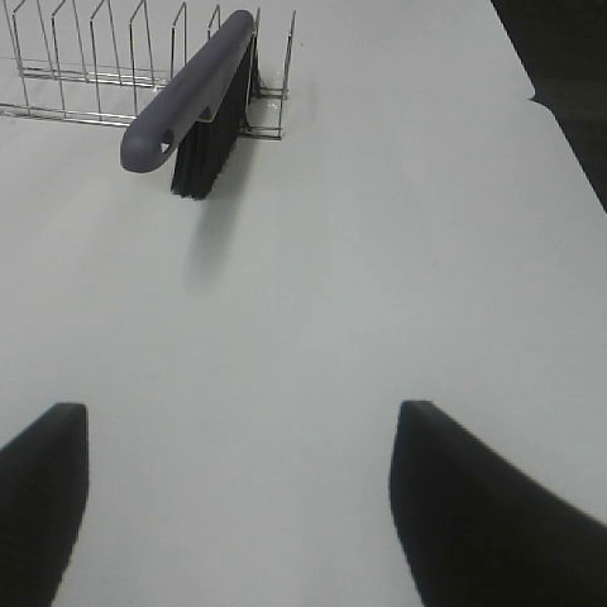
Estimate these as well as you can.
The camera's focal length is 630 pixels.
| TCP to the brush handle at pixel (x=194, y=94) along tool axis | 379 millimeters |
| lateral and vertical TCP move to the brush handle at pixel (x=194, y=94) | 26 millimeters left, 35 millimeters up |
